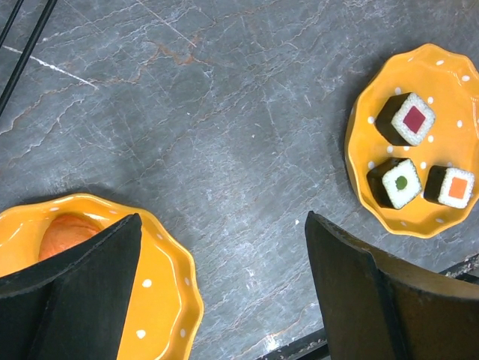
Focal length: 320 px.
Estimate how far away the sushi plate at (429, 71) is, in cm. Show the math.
Real size ~ 19.1 cm
Edges: (400, 233), (442, 49)
Apparent size = sqrt((442 - 400)**2 + (233 - 49)**2) = 189 px
Depth = focal length * real size / apparent size = 320 * 19.1 / 189 = 32.3 cm
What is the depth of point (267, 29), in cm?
29.2
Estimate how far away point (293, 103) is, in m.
0.307
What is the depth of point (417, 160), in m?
0.344
